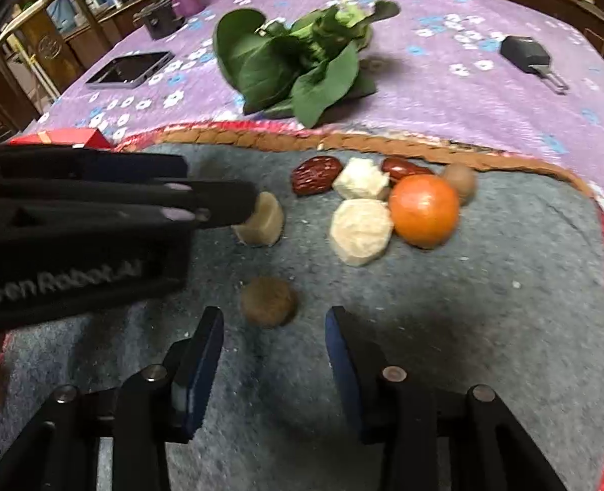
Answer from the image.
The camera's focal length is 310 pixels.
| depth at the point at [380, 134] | 177 millimeters |
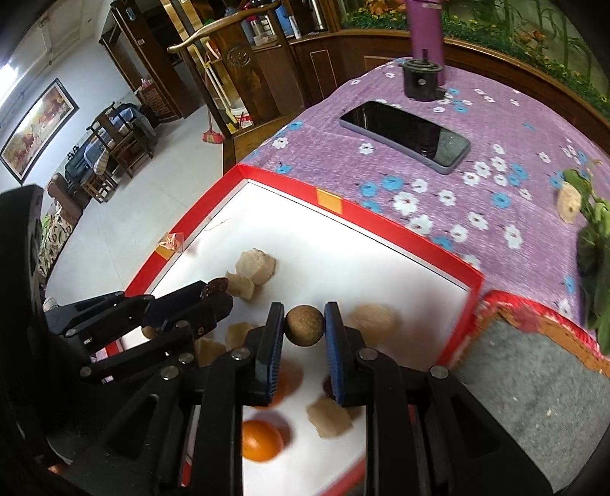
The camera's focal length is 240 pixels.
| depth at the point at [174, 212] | 1583 millimeters |
